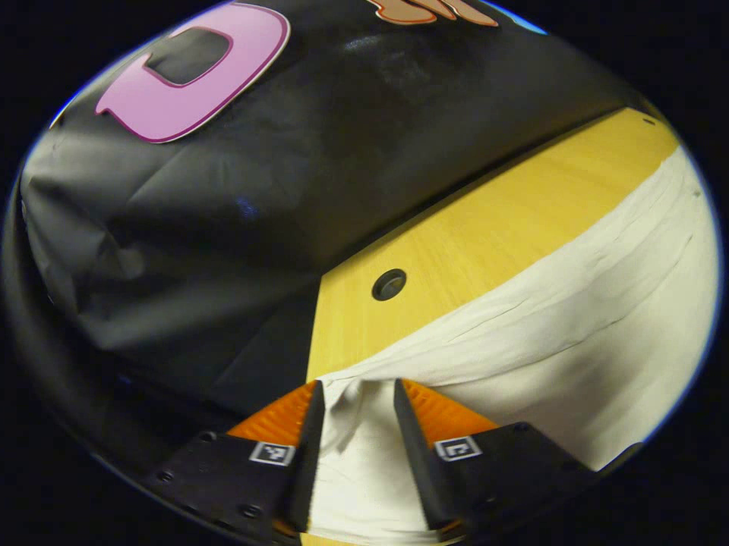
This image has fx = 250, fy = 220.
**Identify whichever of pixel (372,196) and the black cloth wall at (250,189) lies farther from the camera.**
pixel (372,196)

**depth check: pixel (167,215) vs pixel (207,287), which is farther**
pixel (207,287)

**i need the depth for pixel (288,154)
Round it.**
28 centimetres

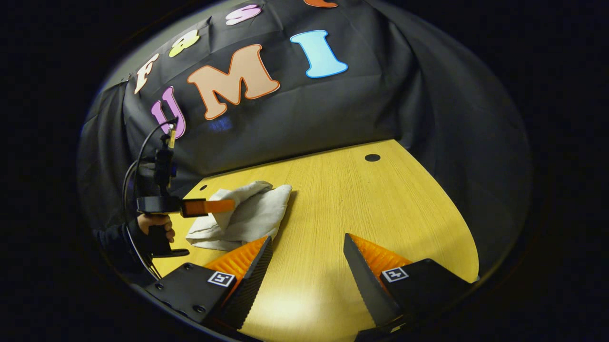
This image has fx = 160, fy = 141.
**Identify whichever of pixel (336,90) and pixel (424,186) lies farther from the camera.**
pixel (336,90)

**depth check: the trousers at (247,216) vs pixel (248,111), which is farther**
pixel (248,111)

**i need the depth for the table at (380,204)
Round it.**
32 centimetres

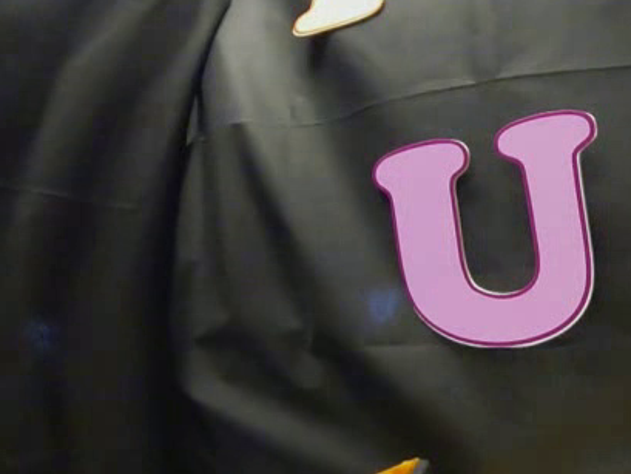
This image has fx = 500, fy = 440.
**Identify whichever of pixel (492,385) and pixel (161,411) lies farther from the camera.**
pixel (161,411)

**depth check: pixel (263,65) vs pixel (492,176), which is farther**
pixel (263,65)

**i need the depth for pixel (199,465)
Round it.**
86 centimetres

